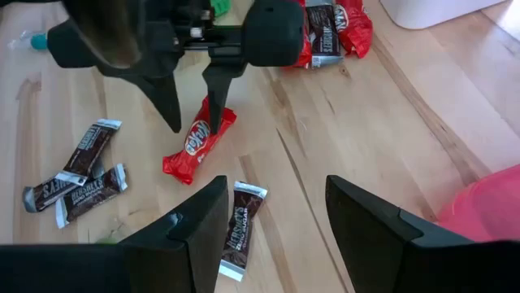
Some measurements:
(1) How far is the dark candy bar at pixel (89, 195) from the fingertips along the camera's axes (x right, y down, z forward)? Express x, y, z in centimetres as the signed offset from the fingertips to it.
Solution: [-17.6, 3.2, 14.9]
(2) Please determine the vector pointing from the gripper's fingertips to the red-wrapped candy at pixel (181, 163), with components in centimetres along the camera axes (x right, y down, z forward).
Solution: [-8.0, 0.0, 13.0]
